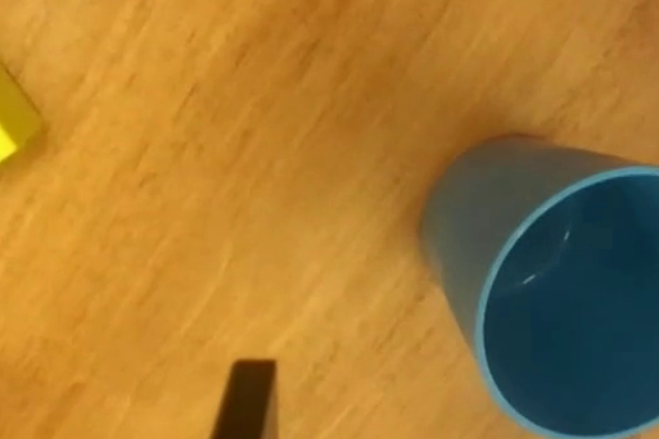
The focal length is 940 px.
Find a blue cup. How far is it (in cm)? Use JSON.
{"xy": [587, 256], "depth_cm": 31.8}
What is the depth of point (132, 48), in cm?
27.6
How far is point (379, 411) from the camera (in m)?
0.340
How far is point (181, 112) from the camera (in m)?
0.286
